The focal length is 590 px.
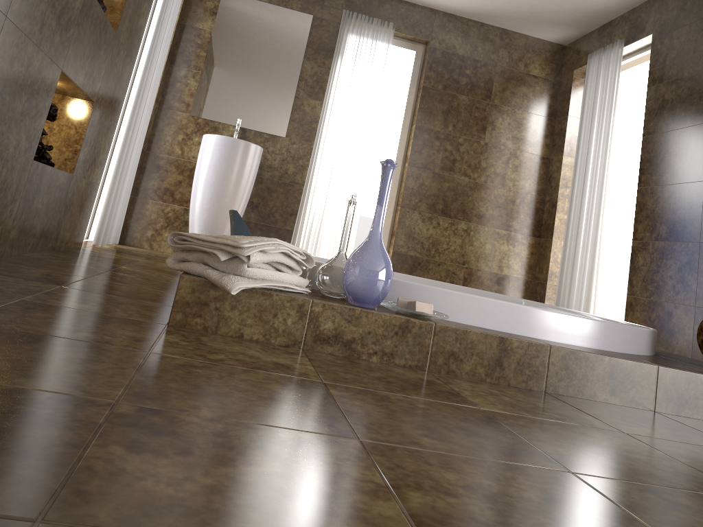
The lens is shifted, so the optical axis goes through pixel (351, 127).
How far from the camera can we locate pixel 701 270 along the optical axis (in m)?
3.31

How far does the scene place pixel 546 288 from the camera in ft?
15.8

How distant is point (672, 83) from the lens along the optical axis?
391 cm

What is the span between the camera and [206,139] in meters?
4.33

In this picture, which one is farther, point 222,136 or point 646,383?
point 222,136

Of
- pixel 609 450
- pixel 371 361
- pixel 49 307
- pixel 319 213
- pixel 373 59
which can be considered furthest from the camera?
pixel 373 59

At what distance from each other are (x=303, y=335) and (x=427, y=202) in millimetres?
3540

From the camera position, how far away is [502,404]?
4.27 feet

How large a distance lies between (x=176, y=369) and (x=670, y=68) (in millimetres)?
3903

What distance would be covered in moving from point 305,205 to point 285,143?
53 centimetres

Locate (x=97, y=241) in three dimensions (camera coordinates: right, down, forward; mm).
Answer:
(-1448, 652, 3386)

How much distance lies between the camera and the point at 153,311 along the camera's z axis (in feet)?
5.25

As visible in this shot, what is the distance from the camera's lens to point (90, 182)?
123 inches

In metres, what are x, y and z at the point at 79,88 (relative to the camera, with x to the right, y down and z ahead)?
(-1.18, -0.17, 2.57)

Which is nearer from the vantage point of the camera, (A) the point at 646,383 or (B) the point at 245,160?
(A) the point at 646,383

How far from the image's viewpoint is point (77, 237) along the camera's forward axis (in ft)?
10.3

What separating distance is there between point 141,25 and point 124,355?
269 centimetres

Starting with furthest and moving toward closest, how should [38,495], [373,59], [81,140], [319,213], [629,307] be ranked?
[373,59]
[319,213]
[629,307]
[81,140]
[38,495]

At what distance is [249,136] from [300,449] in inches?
161

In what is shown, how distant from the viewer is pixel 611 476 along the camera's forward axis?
0.91 m

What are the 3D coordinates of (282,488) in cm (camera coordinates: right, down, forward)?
(-7, 38, 62)

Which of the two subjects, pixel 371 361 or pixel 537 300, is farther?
pixel 537 300

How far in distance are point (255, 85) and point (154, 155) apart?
957 millimetres
